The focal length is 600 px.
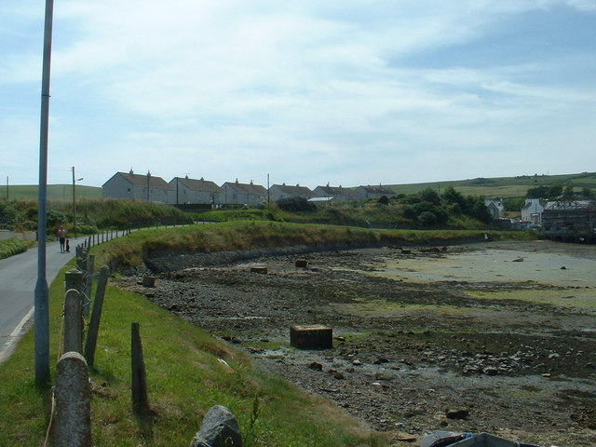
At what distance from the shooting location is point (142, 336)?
13312 mm

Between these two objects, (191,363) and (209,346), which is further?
(209,346)

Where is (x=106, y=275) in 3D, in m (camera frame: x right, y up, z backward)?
(-3.20, -0.87, -10.09)

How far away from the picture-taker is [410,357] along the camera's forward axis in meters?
17.4

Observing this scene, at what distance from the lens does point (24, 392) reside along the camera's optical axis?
8.34 m

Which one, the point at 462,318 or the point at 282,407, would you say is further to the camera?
the point at 462,318

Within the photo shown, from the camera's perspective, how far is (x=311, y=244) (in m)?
78.2

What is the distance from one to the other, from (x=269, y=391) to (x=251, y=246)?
54.9 metres

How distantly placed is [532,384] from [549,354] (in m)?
3.52

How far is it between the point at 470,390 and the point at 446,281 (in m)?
28.4

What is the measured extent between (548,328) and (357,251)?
56713mm

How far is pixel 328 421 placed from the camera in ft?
35.1

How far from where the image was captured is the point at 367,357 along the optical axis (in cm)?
1733

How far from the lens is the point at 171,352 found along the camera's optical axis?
40.2 feet

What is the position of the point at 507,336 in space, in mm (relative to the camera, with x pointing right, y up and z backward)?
(7132, -3860, -20562)

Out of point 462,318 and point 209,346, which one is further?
point 462,318

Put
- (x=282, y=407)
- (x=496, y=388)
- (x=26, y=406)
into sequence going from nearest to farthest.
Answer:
(x=26, y=406) → (x=282, y=407) → (x=496, y=388)

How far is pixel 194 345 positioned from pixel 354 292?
818 inches

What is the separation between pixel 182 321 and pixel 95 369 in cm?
991

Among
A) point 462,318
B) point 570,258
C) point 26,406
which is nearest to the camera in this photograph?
point 26,406

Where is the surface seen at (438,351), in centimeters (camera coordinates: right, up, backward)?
(420, -383, -1805)

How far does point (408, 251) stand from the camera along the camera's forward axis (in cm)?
7762

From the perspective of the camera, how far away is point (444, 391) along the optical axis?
13.9 m
